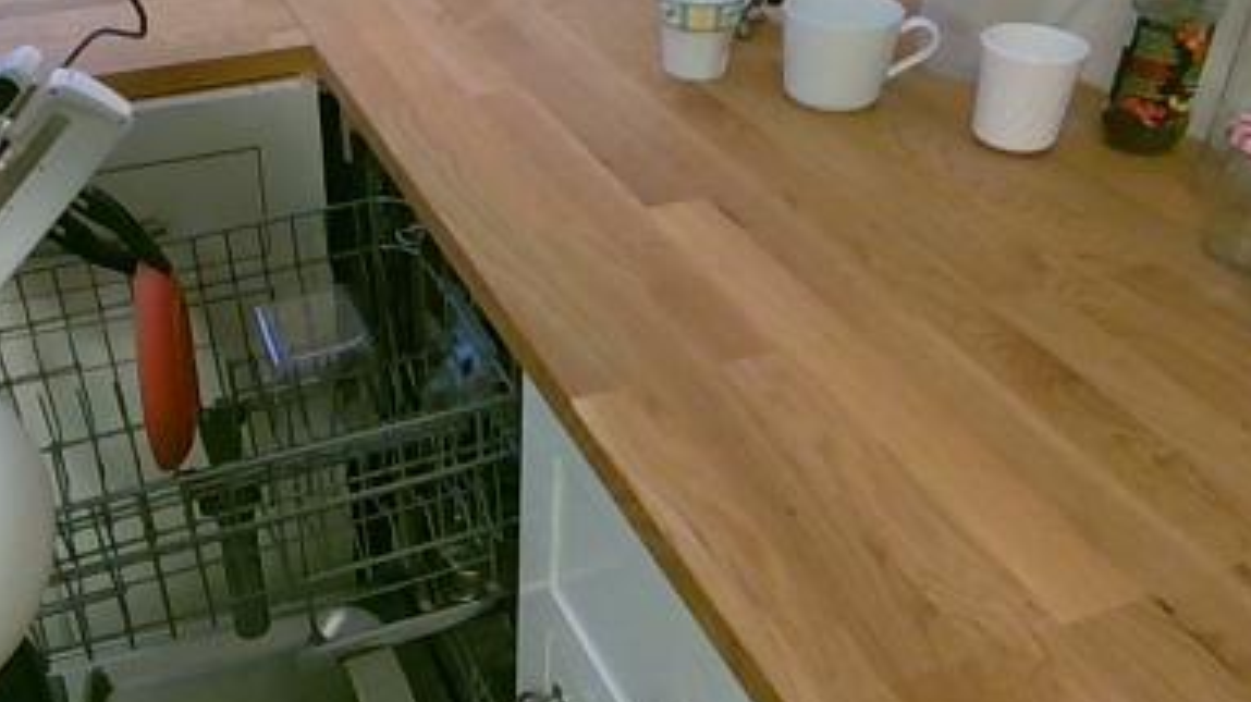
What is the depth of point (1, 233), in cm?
104.8
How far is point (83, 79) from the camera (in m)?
1.020
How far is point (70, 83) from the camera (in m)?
1.001
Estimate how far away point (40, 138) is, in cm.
101.8
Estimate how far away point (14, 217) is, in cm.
104.3
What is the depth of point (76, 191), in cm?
104.6
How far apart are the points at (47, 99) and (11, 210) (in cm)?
10.3
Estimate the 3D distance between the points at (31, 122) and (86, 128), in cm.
4.2
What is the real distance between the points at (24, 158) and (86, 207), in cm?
6.2
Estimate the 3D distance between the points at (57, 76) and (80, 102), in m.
0.027
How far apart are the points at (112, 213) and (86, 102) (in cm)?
10.5
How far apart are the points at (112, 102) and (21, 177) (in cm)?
9.6
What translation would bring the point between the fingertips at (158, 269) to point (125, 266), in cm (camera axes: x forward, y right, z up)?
-1.7, -2.3, 0.2
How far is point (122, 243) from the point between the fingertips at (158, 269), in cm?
4.1
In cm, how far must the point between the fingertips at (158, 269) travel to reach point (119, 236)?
4.7
